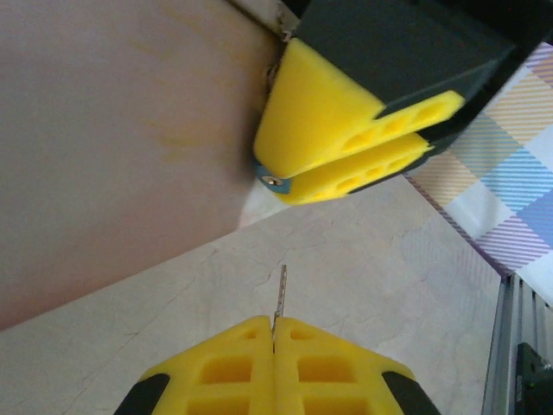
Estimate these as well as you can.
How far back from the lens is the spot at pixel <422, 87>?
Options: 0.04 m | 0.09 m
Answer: 0.09 m
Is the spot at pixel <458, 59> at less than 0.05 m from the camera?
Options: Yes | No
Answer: No
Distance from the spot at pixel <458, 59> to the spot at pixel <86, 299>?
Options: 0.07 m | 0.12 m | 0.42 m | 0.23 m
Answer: 0.23 m
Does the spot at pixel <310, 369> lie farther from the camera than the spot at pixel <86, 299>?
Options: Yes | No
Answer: No
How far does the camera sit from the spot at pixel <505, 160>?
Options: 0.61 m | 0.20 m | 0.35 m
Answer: 0.61 m
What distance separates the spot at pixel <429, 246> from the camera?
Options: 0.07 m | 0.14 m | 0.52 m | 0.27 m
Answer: 0.52 m
